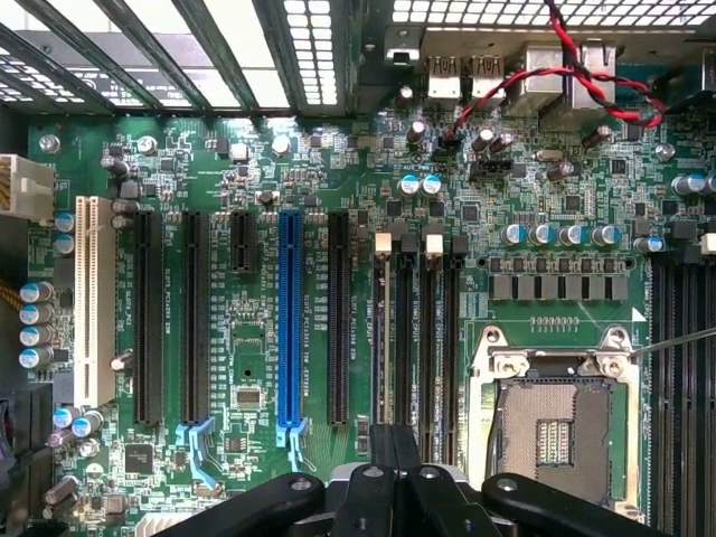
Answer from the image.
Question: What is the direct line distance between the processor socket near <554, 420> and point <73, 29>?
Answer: ~228 millimeters

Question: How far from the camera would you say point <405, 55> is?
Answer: ~168 millimeters

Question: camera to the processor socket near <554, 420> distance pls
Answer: ~194 millimeters

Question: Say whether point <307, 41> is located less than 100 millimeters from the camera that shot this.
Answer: No

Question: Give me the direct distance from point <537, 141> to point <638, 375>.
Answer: ~114 millimeters

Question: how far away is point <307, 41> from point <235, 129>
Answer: ~73 millimeters

